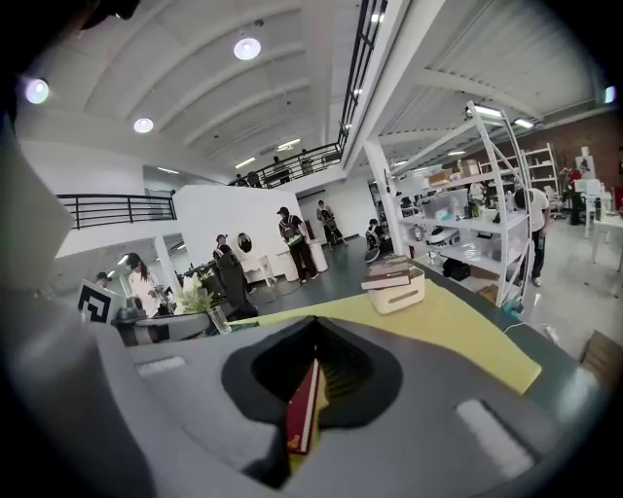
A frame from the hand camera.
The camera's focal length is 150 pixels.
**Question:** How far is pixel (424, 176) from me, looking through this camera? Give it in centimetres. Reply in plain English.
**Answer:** The z-distance from the camera to pixel (424, 176) is 146.8 cm.

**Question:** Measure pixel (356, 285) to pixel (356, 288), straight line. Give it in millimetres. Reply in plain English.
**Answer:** The real-world distance between pixel (356, 285) and pixel (356, 288) is approximately 91 mm.

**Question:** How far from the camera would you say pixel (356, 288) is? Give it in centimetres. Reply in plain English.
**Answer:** The estimated depth of pixel (356, 288) from the camera is 217.0 cm.

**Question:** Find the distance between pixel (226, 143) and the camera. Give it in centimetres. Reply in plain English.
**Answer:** The camera is separated from pixel (226, 143) by 524.4 cm.

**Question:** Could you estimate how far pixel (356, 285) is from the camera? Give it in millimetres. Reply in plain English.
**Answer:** The distance from the camera to pixel (356, 285) is 2255 mm.

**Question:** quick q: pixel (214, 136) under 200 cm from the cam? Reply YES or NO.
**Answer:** NO

